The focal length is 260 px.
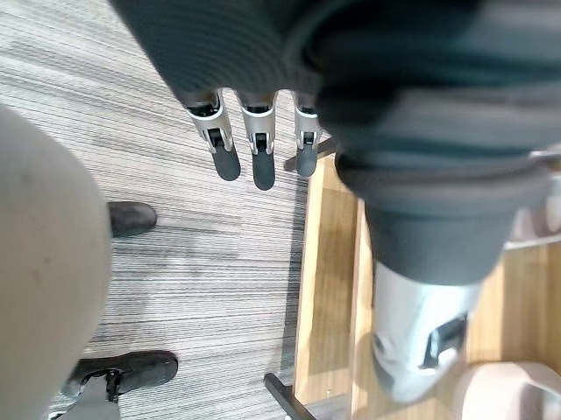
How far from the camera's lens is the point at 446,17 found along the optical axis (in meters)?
0.040

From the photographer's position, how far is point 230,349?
59.9 cm

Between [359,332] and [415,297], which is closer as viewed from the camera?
[415,297]

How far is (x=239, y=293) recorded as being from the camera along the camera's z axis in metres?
0.614

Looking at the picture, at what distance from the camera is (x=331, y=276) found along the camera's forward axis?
61.1 centimetres

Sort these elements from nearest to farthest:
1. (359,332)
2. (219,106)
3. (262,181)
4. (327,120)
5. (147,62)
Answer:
(327,120), (219,106), (262,181), (359,332), (147,62)

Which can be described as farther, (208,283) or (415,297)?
(208,283)

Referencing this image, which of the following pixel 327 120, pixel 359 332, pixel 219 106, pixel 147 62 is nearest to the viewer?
pixel 327 120

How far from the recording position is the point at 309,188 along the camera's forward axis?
1.981ft

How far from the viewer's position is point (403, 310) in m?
0.077

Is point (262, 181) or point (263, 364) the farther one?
point (263, 364)

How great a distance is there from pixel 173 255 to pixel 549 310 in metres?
0.634

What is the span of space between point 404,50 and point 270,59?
32mm

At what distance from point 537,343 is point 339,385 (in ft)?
1.315

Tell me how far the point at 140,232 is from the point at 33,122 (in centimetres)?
25.4

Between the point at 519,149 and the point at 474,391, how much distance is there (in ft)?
0.990

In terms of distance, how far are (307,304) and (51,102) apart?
622 mm

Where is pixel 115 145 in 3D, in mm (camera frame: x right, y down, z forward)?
(-332, -138, 505)

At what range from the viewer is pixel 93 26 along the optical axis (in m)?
0.493

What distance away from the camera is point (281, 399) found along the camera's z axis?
56.3 cm

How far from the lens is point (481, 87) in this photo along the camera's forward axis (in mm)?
42

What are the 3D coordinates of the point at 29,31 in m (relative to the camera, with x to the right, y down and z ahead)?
(-0.454, -0.327, 0.448)

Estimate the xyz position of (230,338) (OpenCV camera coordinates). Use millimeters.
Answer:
(-133, 276, 600)
